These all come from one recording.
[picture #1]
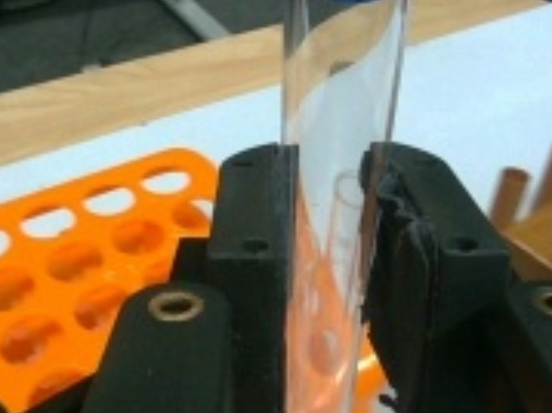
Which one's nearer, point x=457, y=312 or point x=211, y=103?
Point x=457, y=312 is closest.

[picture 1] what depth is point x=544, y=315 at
Estimated at 7.1 cm.

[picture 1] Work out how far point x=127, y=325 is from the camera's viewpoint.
About 6.9 cm from the camera.

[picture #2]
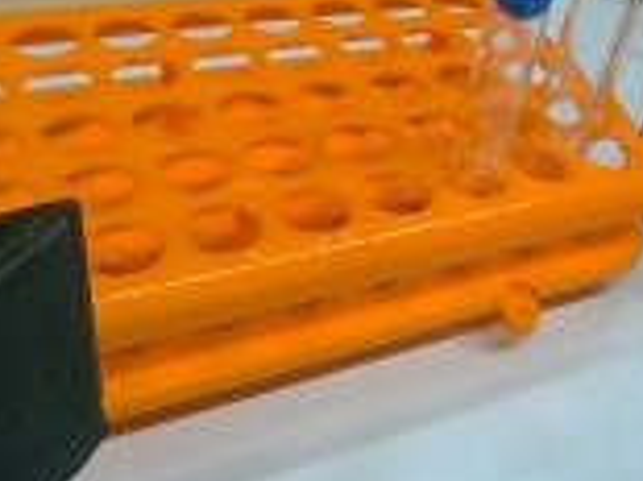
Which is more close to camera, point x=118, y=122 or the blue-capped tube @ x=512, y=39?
The blue-capped tube @ x=512, y=39 sits closer.

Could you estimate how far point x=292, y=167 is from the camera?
Somewhere near 23.6 cm.

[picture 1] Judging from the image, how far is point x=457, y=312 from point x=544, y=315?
It's about 1.0 cm.

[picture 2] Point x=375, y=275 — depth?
Point x=375, y=275 sits about 21.9 cm away.

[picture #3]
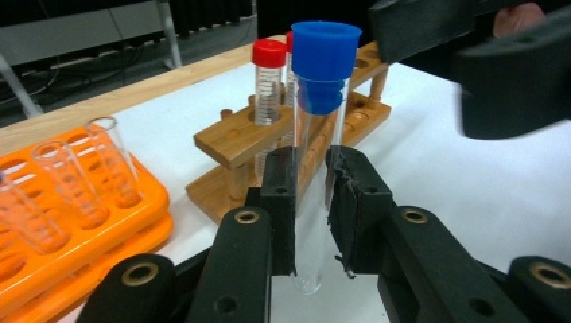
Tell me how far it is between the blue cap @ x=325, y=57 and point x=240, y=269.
Just about 4.4 cm.

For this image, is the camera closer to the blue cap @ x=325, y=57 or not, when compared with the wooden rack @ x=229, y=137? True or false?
true

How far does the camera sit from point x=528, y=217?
25.0 cm from the camera.

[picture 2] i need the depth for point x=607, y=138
Roughly 23.8 cm from the viewpoint.

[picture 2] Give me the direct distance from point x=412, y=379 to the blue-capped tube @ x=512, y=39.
I get 9.8 cm.

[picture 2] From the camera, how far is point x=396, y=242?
Approximately 21.7 cm.

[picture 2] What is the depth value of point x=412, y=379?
24.6 cm from the camera.

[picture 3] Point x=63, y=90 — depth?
157.7 cm.

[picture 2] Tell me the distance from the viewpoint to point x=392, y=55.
Its depth is about 28.1 cm.

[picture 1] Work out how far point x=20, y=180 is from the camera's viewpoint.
I'd estimate 31.2 cm.

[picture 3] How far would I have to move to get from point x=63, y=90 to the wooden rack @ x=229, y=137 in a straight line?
Around 186.0 cm.

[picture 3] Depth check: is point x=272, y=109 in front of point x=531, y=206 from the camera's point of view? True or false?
true

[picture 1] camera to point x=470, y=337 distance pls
Maybe 7.9 cm.

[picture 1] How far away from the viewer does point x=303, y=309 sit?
Close to 8.4 cm.

